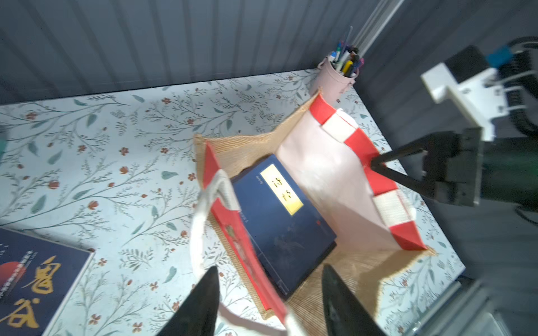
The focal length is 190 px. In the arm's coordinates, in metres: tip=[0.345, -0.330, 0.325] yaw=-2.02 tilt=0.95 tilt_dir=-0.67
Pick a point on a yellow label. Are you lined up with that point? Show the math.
Yellow label: pixel (282, 190)
Where the gripper would land if it went straight down: (223, 266)
Gap right in the picture: about 0.085 m
Gap up in the picture: about 0.116 m
Picture right, in the arm's axes = (cos(yaw), sin(yaw)) = (cos(-2.02), sin(-2.02)) = (-0.434, -0.901)
Picture up, in the arm's axes = (-sin(yaw), cos(yaw)) = (0.901, -0.434)
Move = gap right * picture right + gap up * picture up = 0.085 * (-0.434, -0.901) + 0.116 * (0.901, -0.434) = (0.068, -0.127) m
Target = tip + move = (0.345, -0.330) + (0.068, -0.127) = (0.413, -0.457) m
Distance to move = sqrt(0.068^2 + (-0.127)^2) = 0.144 m
Lined up (within 0.02 m)? 0.144 >= 0.02, so no
